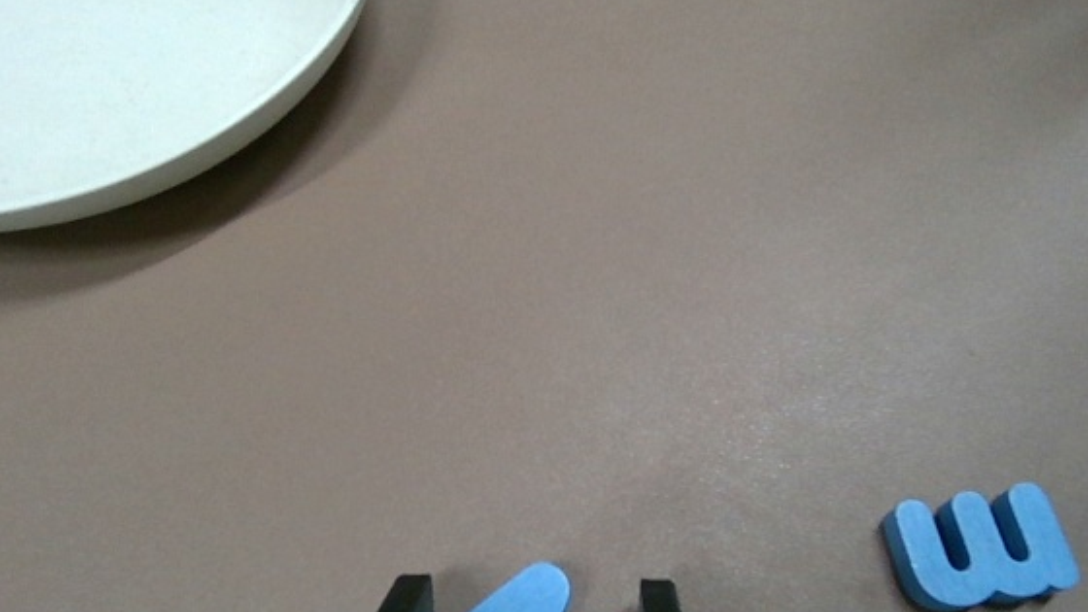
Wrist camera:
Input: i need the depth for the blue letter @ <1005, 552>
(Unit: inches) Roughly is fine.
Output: 6
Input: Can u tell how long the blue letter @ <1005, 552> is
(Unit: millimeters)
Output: 38
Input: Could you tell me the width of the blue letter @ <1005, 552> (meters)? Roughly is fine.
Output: 0.02
